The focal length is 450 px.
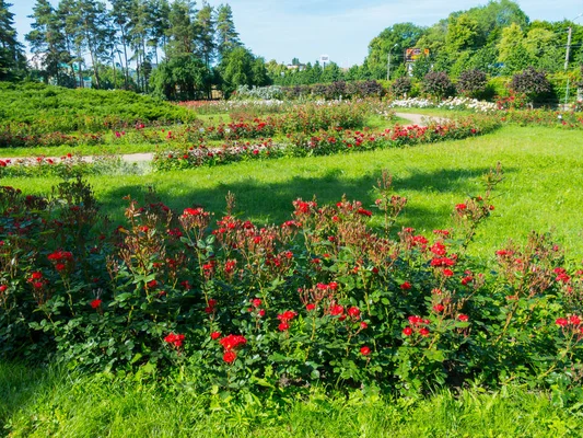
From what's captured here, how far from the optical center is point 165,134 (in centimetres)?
1291

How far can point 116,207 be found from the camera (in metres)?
5.52

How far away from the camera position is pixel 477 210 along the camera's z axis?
278cm

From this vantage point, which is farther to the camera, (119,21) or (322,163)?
(119,21)

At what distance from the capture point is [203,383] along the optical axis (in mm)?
2136

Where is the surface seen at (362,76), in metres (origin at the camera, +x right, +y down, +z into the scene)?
(8.02, -16.11, 50.74)

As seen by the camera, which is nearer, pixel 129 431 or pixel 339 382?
pixel 129 431

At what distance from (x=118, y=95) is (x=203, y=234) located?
1745 centimetres

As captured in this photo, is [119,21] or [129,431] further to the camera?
[119,21]

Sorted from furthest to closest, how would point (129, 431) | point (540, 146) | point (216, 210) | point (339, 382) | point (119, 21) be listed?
1. point (119, 21)
2. point (540, 146)
3. point (216, 210)
4. point (339, 382)
5. point (129, 431)

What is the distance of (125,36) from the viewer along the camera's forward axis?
4811 cm

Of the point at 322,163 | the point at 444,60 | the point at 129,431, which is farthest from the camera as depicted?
the point at 444,60

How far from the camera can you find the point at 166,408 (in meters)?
2.07

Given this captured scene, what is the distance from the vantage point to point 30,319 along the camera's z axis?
2563mm

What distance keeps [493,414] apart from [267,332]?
112 cm

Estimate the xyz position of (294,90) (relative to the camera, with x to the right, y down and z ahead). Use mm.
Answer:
(241, -9559, 33408)

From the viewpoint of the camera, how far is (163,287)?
7.56 feet

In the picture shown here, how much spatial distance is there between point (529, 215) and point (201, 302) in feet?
13.8

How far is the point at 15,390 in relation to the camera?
2146mm

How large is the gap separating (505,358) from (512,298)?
1.08 feet

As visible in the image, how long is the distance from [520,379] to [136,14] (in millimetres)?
51565

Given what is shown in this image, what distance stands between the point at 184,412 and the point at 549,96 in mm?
26193

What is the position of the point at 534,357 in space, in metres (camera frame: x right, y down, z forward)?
(1.14, 0.65, 2.11)
